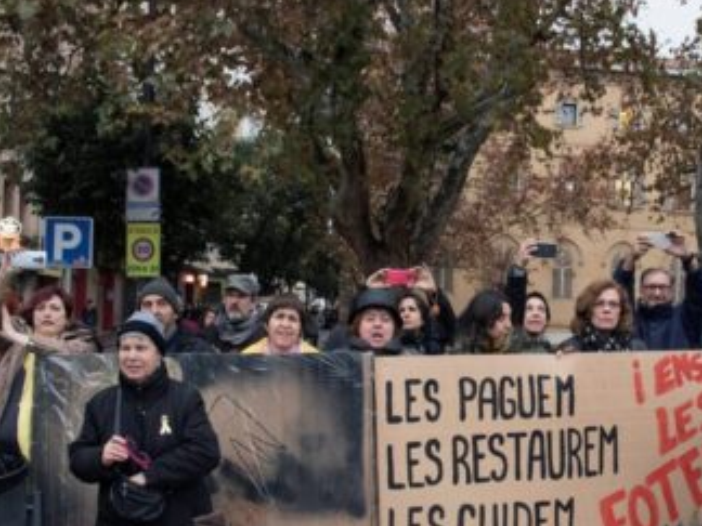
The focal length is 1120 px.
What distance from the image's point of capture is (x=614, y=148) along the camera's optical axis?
23.3m

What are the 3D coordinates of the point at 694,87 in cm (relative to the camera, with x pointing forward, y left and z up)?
(1304, -410, 211)

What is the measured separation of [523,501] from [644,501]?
721mm

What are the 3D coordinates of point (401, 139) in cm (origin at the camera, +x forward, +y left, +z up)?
(1107, -51, 122)

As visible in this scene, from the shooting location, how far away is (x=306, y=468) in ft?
18.7

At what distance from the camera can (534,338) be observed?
6.39 meters

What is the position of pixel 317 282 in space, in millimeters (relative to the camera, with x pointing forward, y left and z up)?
(50766, 1464, -883)

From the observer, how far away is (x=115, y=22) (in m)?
9.86

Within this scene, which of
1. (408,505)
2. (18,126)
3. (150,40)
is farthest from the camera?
(18,126)

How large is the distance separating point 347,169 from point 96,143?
16.7 meters

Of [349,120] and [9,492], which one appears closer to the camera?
[9,492]

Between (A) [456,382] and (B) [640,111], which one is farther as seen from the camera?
(B) [640,111]

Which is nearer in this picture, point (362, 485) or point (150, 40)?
point (362, 485)

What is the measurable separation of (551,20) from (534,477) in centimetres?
717

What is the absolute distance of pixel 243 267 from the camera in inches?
1660

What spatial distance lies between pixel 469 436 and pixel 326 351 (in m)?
0.88

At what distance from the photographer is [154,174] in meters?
15.3

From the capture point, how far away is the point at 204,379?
228 inches

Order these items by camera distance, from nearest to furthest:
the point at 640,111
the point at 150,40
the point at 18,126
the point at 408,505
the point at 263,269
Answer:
the point at 408,505
the point at 150,40
the point at 18,126
the point at 640,111
the point at 263,269

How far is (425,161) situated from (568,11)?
3002mm

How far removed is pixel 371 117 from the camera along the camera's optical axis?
51.2 feet

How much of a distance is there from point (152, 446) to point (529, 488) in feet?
6.54

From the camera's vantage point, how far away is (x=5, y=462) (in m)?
6.06
